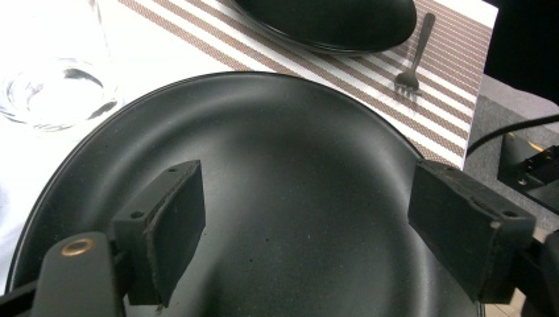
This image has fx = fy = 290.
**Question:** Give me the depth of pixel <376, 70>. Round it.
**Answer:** 28 centimeters

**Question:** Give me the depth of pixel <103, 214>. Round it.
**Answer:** 14 centimeters

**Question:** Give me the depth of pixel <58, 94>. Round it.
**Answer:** 19 centimeters

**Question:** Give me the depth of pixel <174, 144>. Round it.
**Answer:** 17 centimeters

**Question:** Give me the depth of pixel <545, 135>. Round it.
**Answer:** 141 centimeters

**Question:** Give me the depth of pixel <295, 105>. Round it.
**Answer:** 19 centimeters

